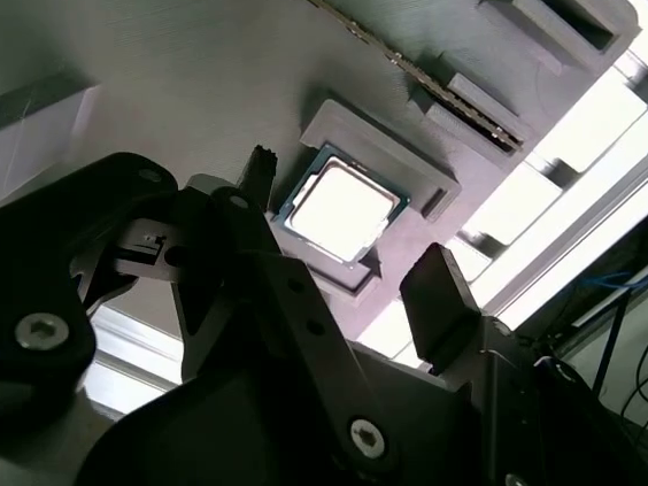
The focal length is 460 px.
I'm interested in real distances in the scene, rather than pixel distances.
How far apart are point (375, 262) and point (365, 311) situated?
0.03 meters

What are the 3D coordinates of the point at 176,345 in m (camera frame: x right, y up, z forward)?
(-0.075, -0.052, 0.229)

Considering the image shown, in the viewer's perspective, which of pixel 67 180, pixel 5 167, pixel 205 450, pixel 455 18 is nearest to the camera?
pixel 205 450

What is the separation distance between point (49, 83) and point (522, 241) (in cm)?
18.9

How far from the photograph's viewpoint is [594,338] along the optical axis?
45.83 inches

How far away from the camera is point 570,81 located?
0.15 meters

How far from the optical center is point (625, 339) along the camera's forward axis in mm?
1164

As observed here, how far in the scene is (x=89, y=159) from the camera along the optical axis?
170 mm

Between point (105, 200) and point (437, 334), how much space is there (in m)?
0.10

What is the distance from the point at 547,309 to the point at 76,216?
138.3cm

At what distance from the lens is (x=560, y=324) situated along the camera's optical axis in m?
1.19

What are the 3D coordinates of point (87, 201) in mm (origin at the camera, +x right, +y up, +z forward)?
(-47, 8, 89)

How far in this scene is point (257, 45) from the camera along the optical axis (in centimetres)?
15.0

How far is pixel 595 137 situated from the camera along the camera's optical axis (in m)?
0.17

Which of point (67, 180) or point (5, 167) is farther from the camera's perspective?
point (5, 167)

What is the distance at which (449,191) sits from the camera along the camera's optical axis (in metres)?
0.16

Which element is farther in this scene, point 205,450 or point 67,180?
point 67,180

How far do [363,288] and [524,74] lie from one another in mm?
97

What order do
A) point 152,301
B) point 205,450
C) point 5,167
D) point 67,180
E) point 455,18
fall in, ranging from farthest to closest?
1. point 152,301
2. point 455,18
3. point 5,167
4. point 67,180
5. point 205,450

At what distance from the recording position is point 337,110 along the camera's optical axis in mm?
148

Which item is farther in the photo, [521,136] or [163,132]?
[163,132]

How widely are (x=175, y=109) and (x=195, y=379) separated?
116 millimetres

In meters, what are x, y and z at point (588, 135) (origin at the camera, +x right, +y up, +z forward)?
(0.099, 0.041, 0.172)
